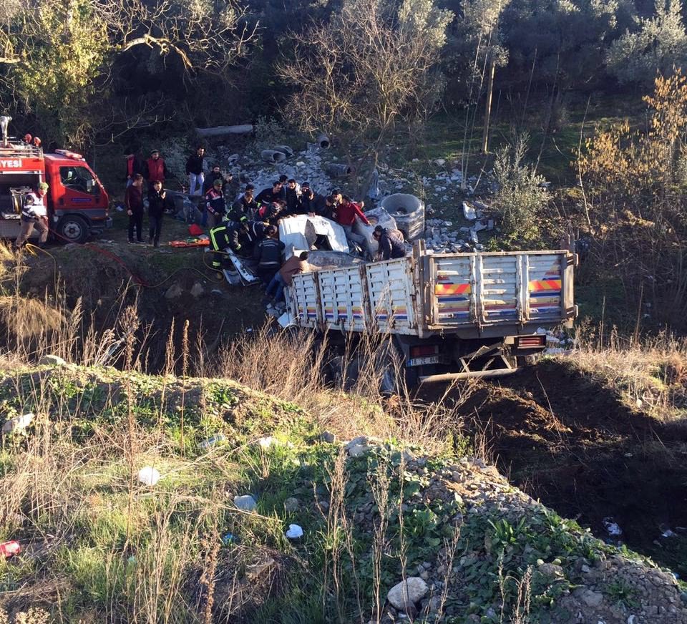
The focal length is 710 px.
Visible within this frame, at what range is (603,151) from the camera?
16.4m

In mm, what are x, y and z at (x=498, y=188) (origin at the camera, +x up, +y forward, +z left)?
(3356, 19312, -4212)

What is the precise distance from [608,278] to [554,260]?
328 inches

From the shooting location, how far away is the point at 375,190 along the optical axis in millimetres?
19625

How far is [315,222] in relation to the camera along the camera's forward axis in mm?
14594

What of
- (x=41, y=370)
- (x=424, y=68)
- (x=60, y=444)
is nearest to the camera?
(x=60, y=444)

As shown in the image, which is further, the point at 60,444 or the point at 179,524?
the point at 60,444

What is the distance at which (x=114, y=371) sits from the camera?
21.6ft

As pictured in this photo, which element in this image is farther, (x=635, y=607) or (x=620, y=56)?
(x=620, y=56)

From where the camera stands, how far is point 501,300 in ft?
29.3

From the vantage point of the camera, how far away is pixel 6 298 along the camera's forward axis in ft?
43.4

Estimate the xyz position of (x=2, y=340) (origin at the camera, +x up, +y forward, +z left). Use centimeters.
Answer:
(-52, 1297, 622)

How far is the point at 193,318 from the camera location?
1445cm

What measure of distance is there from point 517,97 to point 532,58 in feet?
5.22

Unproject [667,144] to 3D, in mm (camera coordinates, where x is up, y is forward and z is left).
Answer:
(3918, 16656, -7592)

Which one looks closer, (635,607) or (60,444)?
(635,607)

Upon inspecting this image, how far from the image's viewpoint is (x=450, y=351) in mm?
9461

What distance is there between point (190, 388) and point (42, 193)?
10047 mm

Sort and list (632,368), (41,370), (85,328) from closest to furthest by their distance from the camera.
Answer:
(41,370) < (632,368) < (85,328)

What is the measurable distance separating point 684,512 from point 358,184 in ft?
48.7

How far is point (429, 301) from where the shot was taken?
8.56 metres

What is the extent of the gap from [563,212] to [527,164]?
114 inches

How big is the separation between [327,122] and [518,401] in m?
12.2
